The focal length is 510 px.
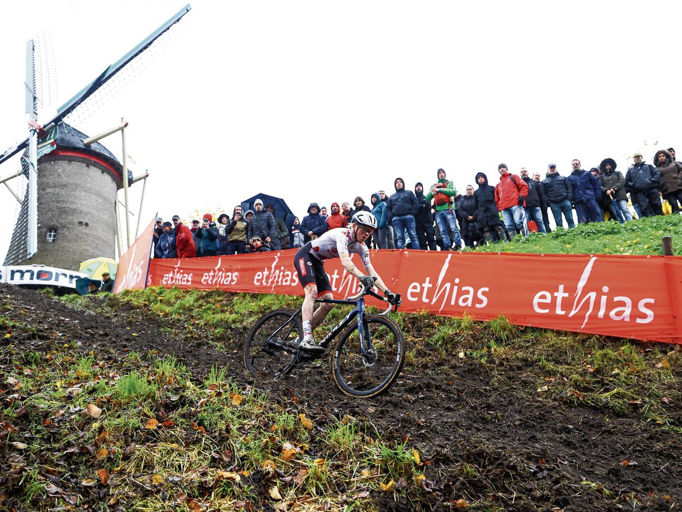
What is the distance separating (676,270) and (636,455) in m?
3.54

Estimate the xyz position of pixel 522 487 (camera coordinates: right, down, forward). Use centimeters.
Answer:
(162, 206, 459)

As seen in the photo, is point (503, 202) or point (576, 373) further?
point (503, 202)

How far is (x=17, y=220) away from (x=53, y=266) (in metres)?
7.38

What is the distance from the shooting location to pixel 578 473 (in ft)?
16.1

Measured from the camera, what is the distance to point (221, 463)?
4.63 meters

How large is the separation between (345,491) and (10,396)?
362 cm

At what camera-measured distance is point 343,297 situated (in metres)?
12.2

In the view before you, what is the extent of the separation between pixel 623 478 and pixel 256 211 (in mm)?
13186

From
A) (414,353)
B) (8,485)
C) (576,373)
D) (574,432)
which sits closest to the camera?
(8,485)

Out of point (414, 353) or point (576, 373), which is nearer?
point (576, 373)

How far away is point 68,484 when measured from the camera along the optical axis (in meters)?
4.08

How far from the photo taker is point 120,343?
9.28 meters

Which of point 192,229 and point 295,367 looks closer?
point 295,367

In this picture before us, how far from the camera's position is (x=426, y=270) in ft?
35.2

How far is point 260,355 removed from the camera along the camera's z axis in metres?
8.08

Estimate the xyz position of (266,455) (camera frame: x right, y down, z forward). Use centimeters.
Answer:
(-69, 185, 476)

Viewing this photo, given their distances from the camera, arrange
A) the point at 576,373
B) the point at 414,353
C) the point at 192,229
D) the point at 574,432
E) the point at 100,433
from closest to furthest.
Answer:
1. the point at 100,433
2. the point at 574,432
3. the point at 576,373
4. the point at 414,353
5. the point at 192,229

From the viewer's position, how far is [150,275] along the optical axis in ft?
58.5

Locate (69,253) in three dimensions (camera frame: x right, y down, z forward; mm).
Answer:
(-18695, -183, 35394)

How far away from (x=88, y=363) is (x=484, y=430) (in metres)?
5.01

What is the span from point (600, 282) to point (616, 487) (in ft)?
14.6

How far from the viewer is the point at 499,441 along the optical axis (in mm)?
5528
